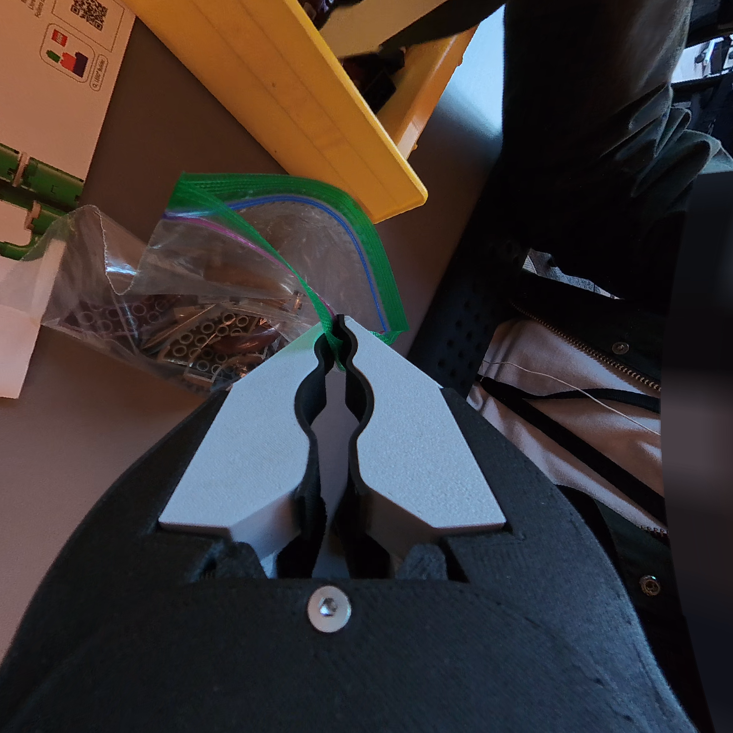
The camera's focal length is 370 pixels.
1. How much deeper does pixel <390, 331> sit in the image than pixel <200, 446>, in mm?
99mm
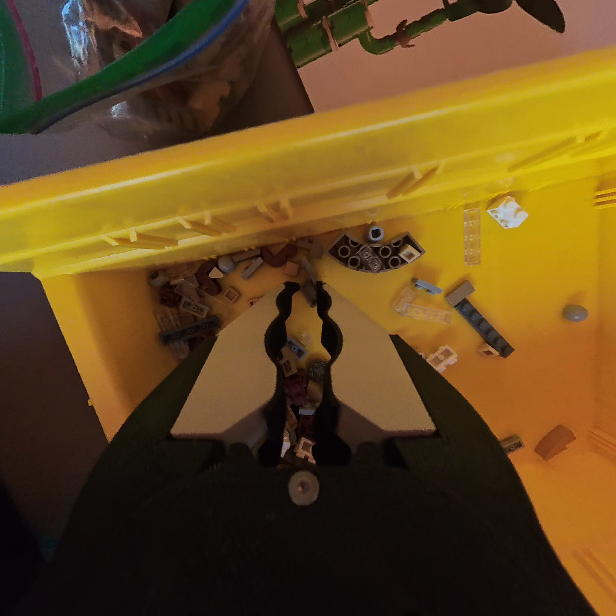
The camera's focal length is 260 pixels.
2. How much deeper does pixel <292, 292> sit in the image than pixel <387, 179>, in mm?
60mm
